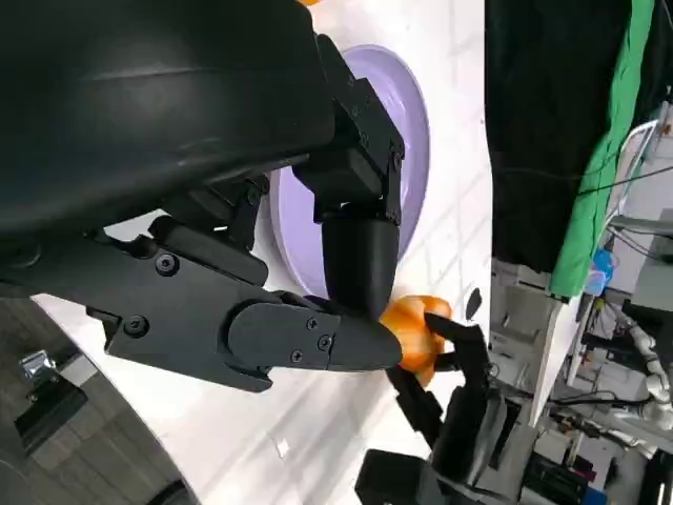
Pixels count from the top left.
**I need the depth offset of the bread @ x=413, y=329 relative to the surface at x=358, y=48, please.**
4.5 inches

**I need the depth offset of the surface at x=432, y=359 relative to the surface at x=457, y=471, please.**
3.1 inches

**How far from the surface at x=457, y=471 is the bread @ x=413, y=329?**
4.8 inches

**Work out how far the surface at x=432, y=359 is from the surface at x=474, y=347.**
1.9 inches

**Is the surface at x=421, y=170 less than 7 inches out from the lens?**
No

